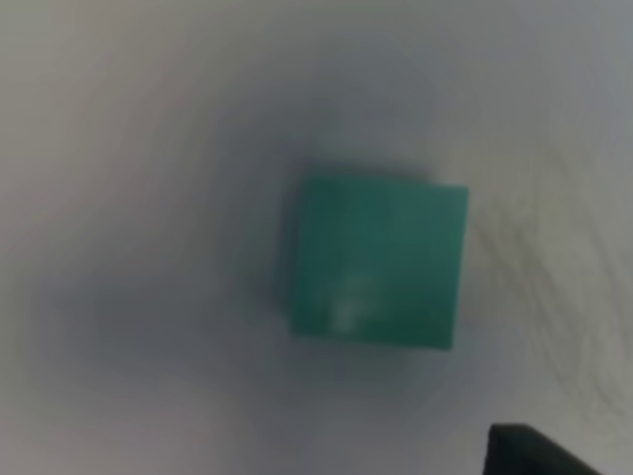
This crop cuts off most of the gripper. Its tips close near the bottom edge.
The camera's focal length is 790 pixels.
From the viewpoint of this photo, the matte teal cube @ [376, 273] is 19.6 centimeters away.
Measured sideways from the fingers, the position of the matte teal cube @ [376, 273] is 3.4 centimeters right.
